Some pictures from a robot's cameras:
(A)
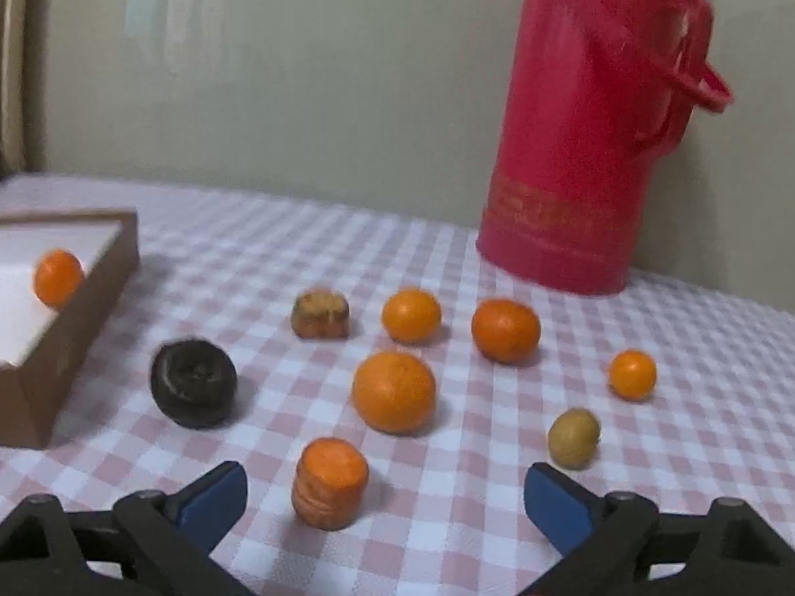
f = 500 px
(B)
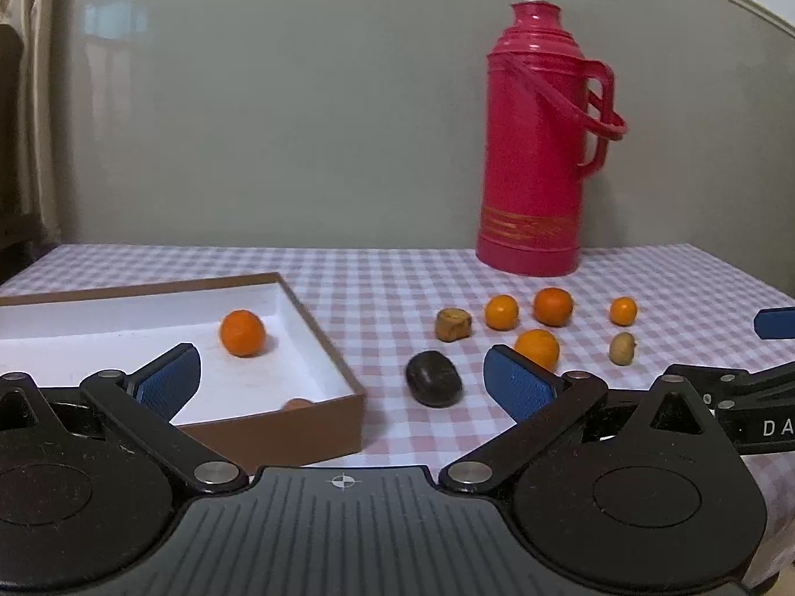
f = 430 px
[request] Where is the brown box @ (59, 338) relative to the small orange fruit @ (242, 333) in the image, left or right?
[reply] left
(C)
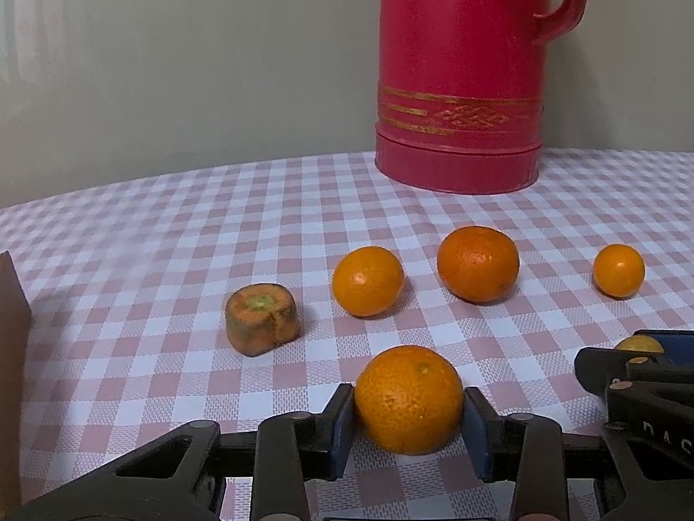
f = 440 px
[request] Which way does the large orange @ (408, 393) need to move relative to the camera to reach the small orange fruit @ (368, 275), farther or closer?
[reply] farther
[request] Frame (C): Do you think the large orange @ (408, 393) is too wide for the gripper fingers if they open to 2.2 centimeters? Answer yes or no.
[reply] yes
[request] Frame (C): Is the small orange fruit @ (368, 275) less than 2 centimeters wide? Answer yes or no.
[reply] no
